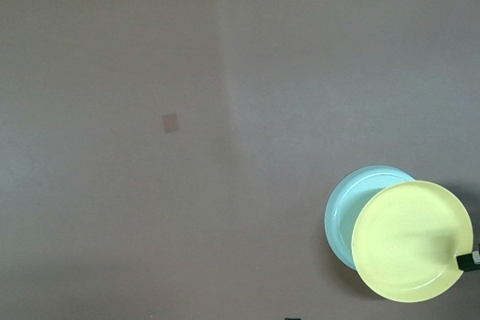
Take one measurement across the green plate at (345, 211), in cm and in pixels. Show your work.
Physical size ≈ 15.7 cm
Edges: (332, 248), (385, 166)
Apparent size = √((385 − 332)² + (248 − 166)²) = 98 px
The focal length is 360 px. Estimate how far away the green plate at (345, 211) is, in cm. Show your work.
Distance = focal length × physical size ÷ apparent size = 360 × 15.7 ÷ 98 = 57.7 cm
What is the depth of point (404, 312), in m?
0.60
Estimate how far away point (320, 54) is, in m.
0.59
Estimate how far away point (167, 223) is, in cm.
59.4
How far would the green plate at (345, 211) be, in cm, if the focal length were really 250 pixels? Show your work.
Distance = focal length × physical size ÷ apparent size = 250 × 15.7 ÷ 98 = 40.1 cm
